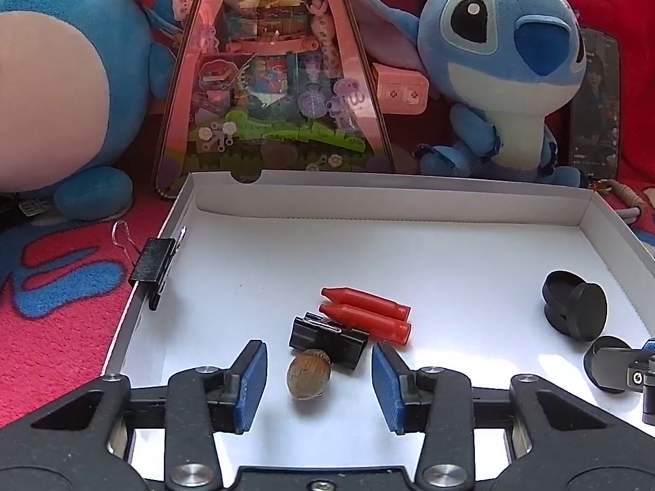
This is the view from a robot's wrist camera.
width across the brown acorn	0.7 inches
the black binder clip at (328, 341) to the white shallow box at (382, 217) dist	4.9 inches
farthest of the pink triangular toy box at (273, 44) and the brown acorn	The pink triangular toy box
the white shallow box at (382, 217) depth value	11.4 inches
